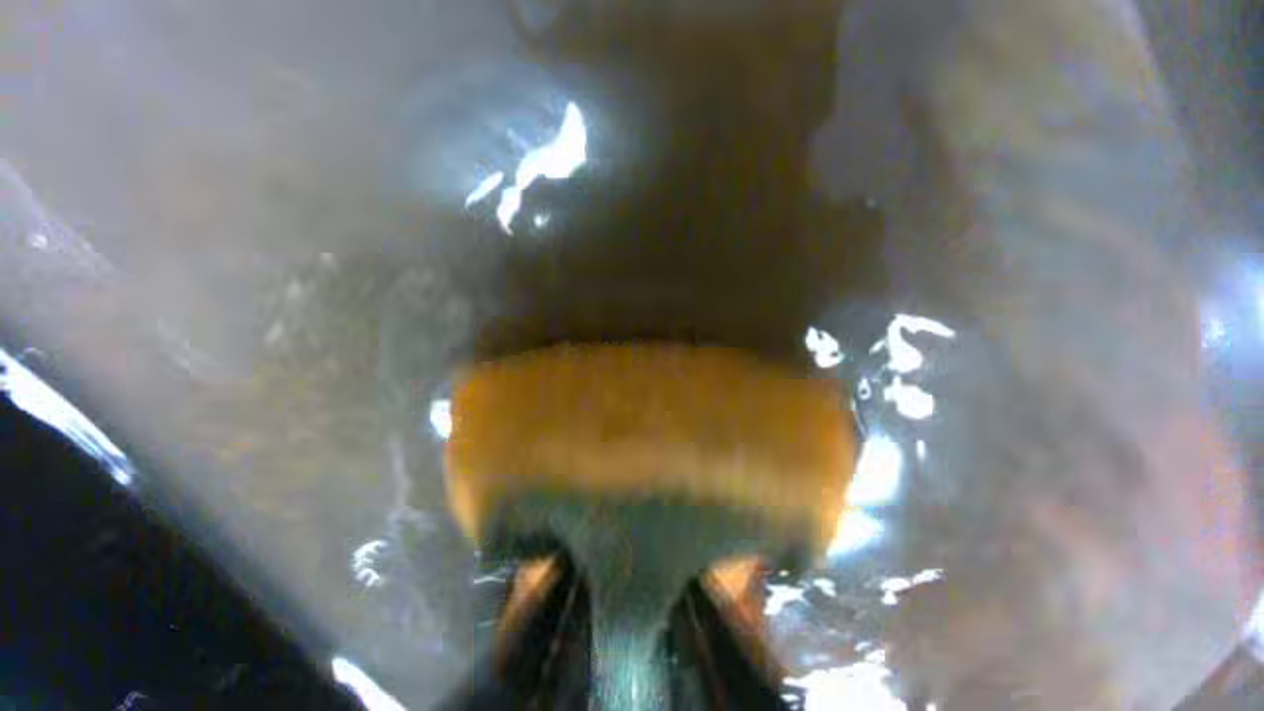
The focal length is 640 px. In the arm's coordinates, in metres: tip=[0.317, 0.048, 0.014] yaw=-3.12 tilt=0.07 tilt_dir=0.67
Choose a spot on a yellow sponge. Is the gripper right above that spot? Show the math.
Yellow sponge: pixel (652, 445)
Going straight down, the gripper lands at: (624, 588)
Offset right in the picture ≈ 0.004 m
Offset up in the picture ≈ 0.025 m
Picture right, in the arm's axes = (cos(yaw), sin(yaw)) = (cos(-3.12), sin(-3.12)) = (-1.000, -0.022)
Picture up, in the arm's axes = (-sin(yaw), cos(yaw)) = (0.022, -1.000)
Move = offset right × picture right + offset up × picture up = 0.004 × (-1.000, -0.022) + 0.025 × (0.022, -1.000) = (-0.003, -0.025) m
Goal = tip + move = (0.317, 0.048) + (-0.003, -0.025) = (0.314, 0.023) m
Length of the move = √((-0.003)² + (-0.025)²) = 0.025 m
Lined up (within 0.02 m)? 0.025 ≥ 0.02, so no
